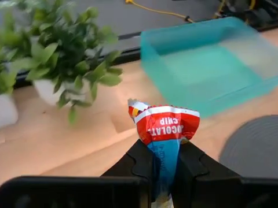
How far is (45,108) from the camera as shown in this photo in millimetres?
297

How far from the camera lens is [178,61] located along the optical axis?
1.366 ft

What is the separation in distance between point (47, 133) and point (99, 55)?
137mm

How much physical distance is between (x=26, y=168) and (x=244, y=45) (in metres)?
0.49

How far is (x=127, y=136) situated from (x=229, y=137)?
0.17m

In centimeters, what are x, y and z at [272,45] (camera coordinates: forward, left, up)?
(38.5, -27.0, 11.9)

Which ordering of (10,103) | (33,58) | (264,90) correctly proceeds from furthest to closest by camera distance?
(264,90)
(10,103)
(33,58)

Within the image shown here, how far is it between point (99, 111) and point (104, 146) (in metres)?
0.07

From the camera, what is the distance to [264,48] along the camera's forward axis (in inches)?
15.71

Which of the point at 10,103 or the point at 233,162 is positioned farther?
the point at 233,162

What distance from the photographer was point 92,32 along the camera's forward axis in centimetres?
25.1

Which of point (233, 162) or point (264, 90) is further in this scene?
point (264, 90)

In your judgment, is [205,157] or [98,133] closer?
[205,157]

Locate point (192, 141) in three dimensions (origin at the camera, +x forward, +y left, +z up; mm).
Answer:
(295, -84, -58)

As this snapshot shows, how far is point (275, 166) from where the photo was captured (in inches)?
11.18

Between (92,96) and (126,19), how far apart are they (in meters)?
2.34

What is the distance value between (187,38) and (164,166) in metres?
0.40

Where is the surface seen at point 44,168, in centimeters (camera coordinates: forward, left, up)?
(24.0, 12.4, -8.4)

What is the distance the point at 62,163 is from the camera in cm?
24.6

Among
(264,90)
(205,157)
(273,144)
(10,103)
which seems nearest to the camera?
(205,157)

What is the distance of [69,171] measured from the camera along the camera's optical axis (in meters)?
0.24

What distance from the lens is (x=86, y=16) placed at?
246 mm

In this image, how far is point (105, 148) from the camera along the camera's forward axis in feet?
0.88
